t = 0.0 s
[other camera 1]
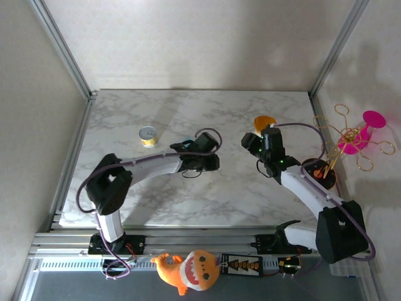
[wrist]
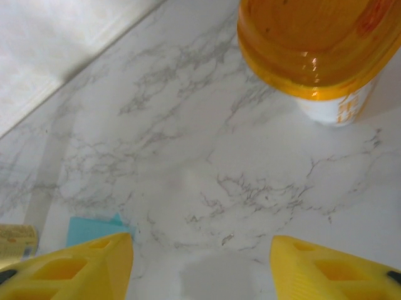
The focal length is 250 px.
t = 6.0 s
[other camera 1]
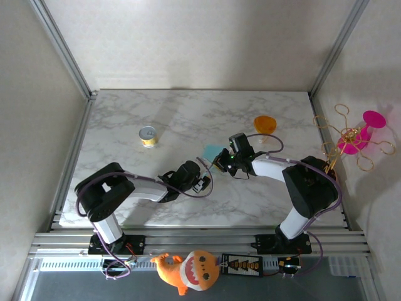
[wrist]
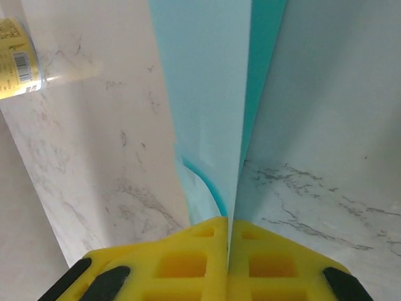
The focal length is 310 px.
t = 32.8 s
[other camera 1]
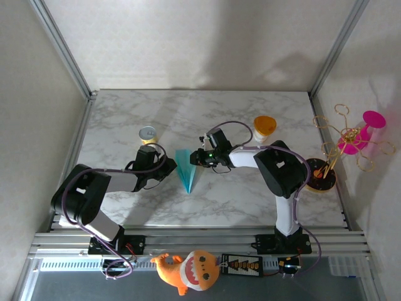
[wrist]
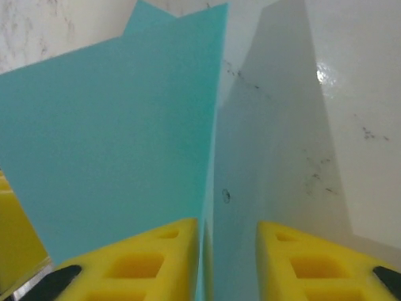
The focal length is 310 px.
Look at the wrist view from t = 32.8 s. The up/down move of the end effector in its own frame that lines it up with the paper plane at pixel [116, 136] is 0.8 in up.
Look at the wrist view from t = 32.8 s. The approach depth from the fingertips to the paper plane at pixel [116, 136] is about 0.9 in.
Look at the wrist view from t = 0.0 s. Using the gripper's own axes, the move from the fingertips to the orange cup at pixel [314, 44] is 2.4 in to the right, 2.7 in up and 3.0 in forward.
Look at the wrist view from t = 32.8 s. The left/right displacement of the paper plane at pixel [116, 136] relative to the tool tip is 1.5 in to the left.
